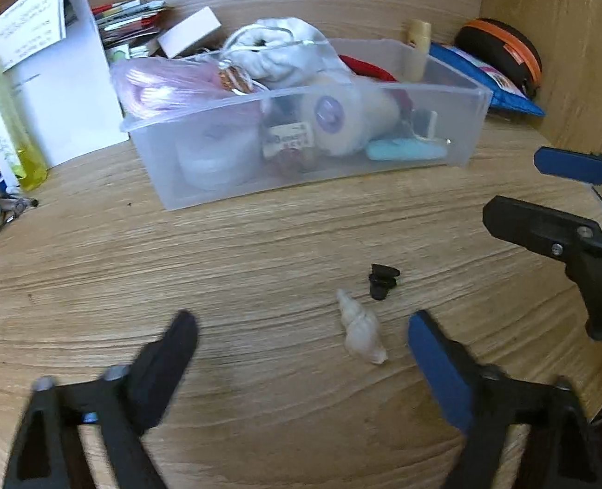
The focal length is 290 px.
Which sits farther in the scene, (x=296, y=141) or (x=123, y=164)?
(x=123, y=164)

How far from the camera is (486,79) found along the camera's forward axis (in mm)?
254

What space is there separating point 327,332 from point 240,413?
0.188 feet

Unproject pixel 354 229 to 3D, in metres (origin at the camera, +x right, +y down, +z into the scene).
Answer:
(0.033, -0.009, 0.177)

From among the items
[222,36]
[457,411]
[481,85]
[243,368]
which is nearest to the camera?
[457,411]

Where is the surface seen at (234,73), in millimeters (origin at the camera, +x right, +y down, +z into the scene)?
(-45, -113, 162)

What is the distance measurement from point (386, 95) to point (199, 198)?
0.469 ft

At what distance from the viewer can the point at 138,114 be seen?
132 mm

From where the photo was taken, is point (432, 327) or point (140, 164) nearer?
point (432, 327)

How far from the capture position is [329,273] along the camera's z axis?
0.516 feet

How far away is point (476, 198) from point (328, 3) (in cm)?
33.7

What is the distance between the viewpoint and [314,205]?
0.628 ft

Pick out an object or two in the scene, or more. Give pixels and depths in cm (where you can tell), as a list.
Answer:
- clear plastic bin (467, 120)
- yellow bottle (11, 120)
- white seashell (363, 330): 12.5 cm

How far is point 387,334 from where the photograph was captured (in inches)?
5.23

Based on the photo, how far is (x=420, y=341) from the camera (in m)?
0.10

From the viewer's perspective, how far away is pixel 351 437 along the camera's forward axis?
0.10 meters

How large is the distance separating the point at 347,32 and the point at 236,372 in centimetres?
44.2

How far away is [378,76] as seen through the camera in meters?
0.19
